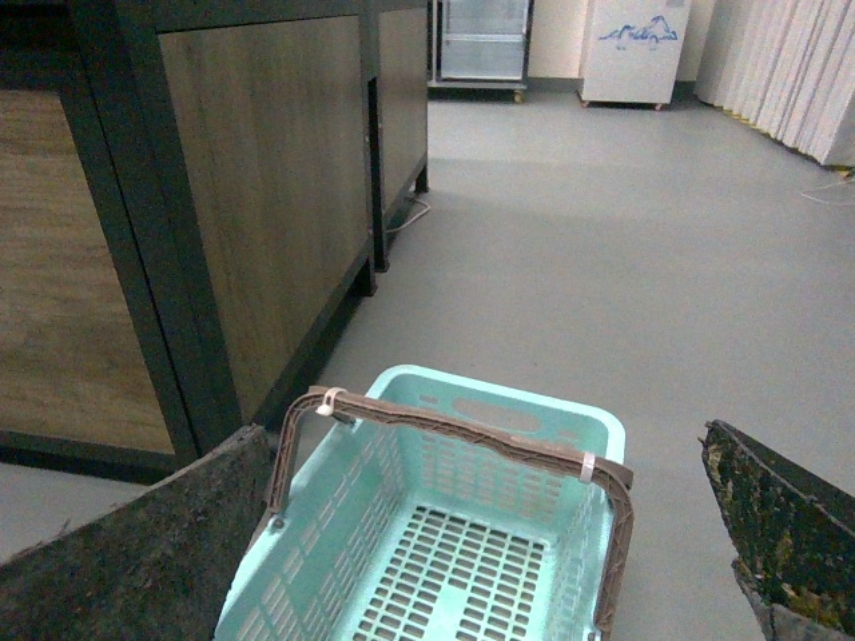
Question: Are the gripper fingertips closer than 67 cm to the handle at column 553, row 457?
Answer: yes

